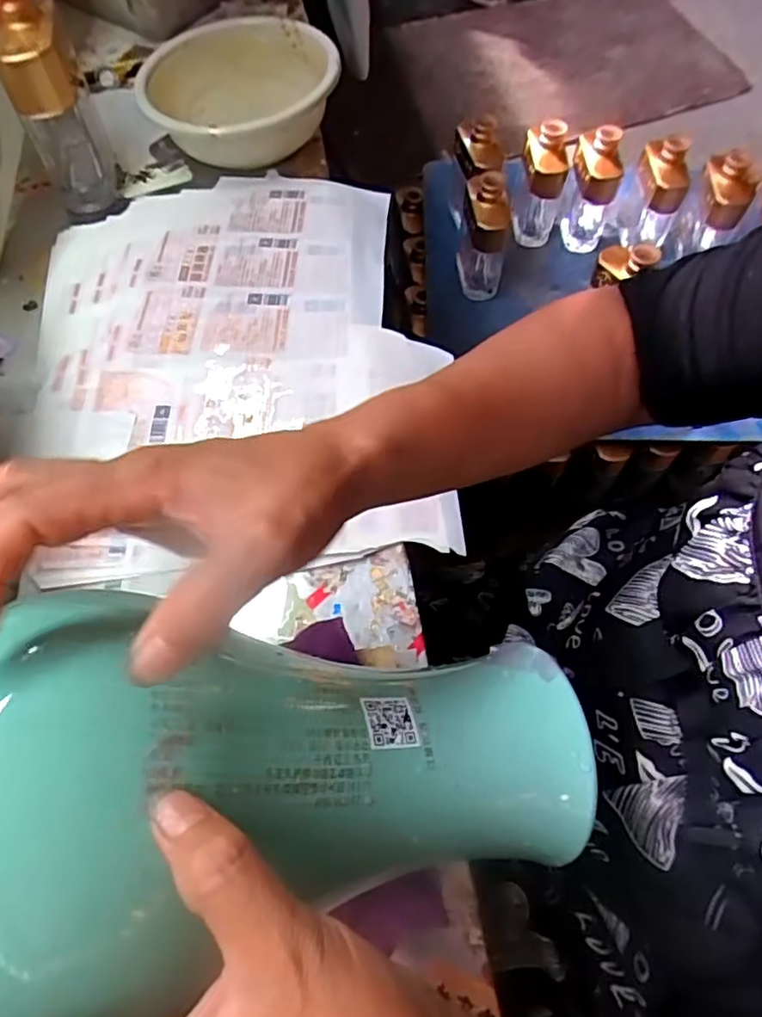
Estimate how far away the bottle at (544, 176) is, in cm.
101.2
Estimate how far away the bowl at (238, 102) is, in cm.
64.4
